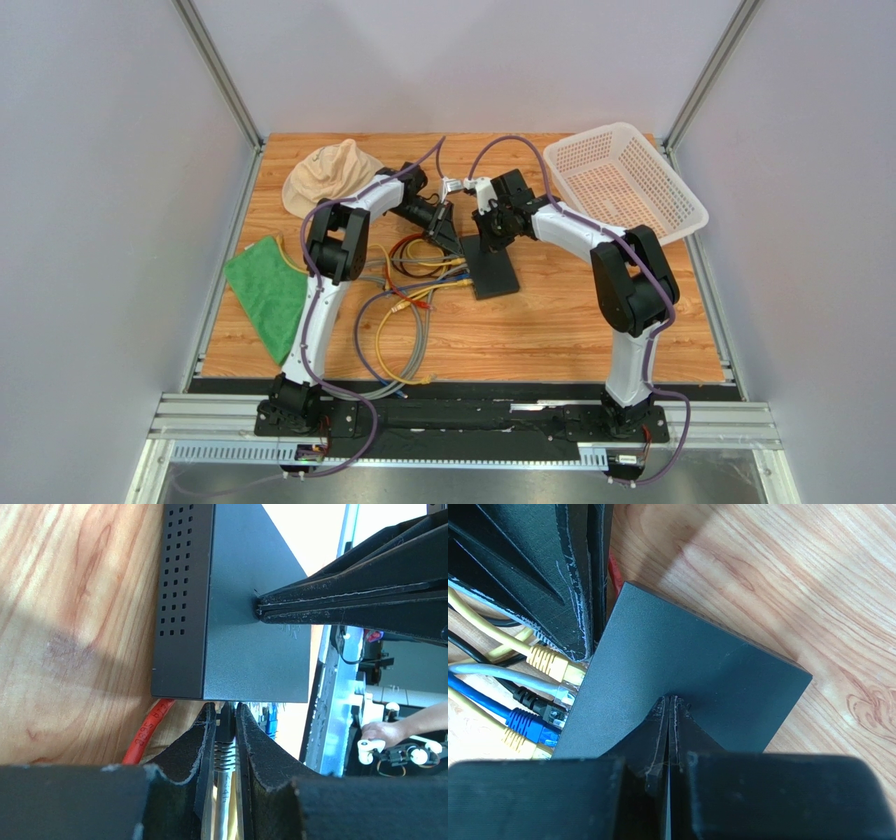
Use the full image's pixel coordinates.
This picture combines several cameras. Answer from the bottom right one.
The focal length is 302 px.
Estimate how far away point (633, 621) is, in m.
0.142
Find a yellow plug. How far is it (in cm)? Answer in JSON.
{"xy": [549, 662], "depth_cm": 17.5}
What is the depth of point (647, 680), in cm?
14.9
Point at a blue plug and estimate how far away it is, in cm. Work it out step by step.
Pixel: (524, 724)
Opposite edges: (527, 739), (540, 716)
Apparent size = sqrt((540 - 527)^2 + (739 - 716)^2) = 26 px
Real size: about 1.6 cm
Distance = focal length * real size / apparent size = 302 * 1.6 / 26 = 18.6 cm
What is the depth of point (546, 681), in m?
0.192
